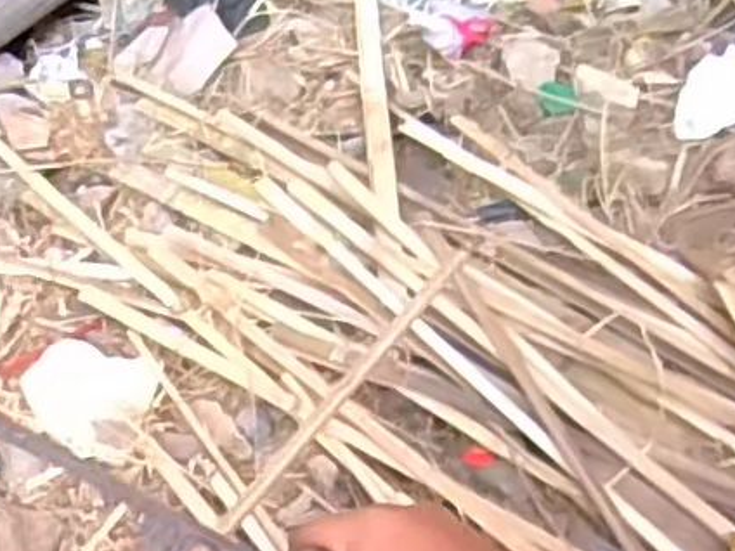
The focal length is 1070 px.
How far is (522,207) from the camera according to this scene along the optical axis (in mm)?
1039

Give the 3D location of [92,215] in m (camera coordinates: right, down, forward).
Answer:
(-0.256, -0.056, 0.980)

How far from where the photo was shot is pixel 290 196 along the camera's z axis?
0.95 metres

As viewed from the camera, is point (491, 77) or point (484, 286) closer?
point (484, 286)

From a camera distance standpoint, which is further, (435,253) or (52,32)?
(52,32)

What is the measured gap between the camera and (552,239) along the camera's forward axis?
1027mm

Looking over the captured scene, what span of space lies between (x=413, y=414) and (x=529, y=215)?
238mm

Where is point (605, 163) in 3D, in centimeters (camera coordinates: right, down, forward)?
(22.8, -10.9, 107.4)

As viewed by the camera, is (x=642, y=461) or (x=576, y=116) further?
(x=576, y=116)

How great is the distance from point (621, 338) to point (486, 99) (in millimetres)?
353

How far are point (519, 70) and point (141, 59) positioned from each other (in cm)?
40.3

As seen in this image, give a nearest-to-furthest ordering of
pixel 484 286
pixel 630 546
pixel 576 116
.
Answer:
pixel 630 546 < pixel 484 286 < pixel 576 116

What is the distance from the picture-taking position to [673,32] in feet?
4.13

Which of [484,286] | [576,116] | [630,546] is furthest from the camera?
[576,116]

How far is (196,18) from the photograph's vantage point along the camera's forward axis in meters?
1.17

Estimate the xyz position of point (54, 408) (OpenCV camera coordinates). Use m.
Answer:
(-0.260, 0.110, 0.870)

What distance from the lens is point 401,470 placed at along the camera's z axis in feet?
2.80

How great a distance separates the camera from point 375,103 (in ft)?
3.59

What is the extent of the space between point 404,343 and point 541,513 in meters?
0.17

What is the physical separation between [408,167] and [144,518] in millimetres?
459

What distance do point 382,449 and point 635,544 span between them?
0.20 metres

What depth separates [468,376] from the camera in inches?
34.78

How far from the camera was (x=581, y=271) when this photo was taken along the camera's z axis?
1.00m
